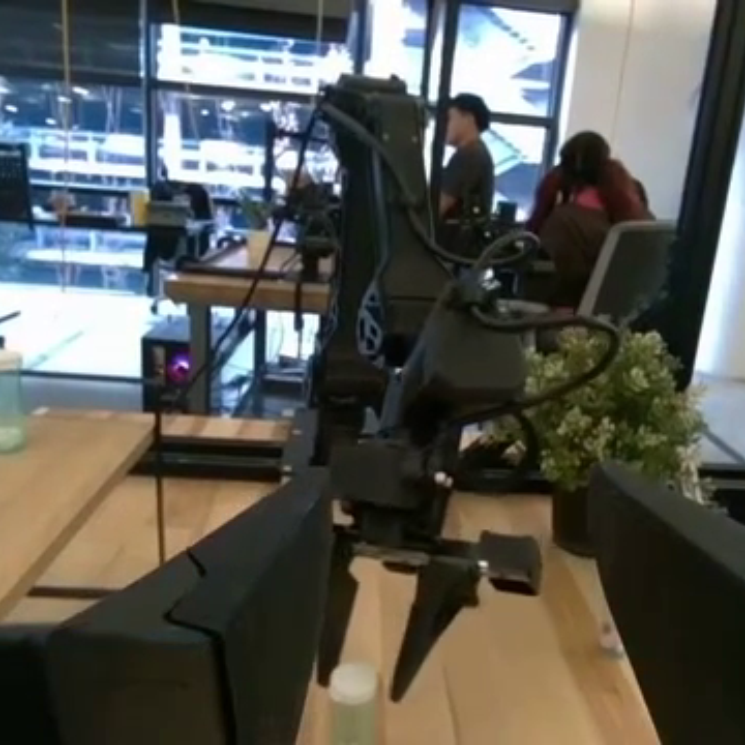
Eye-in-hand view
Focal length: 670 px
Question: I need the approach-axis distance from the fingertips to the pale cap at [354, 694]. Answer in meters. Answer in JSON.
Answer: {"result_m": 0.192}

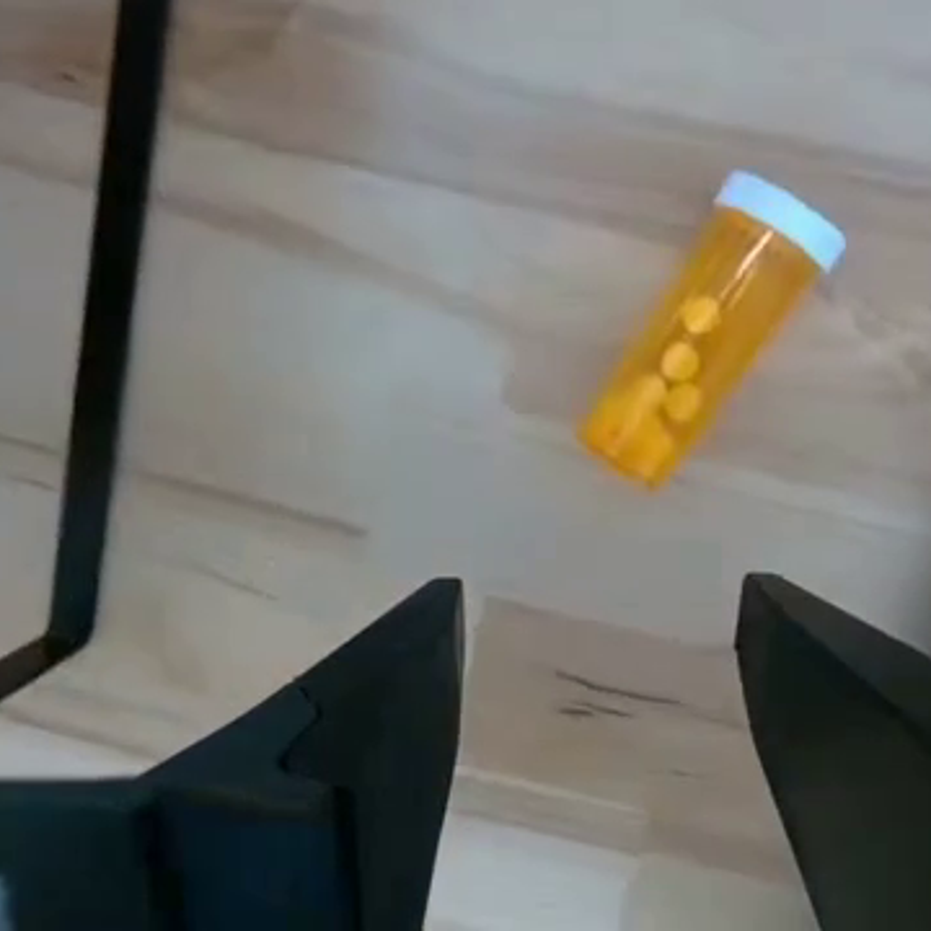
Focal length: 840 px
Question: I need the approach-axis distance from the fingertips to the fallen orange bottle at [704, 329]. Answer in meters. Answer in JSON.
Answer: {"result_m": 0.071}

